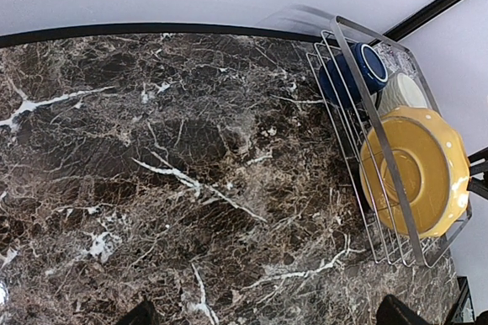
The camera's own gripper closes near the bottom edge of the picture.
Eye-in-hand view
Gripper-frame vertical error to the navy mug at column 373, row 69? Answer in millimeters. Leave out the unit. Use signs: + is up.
+54
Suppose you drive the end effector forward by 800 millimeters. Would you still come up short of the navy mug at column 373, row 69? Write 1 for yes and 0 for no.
0
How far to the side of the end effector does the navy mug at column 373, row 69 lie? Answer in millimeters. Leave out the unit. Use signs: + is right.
+165
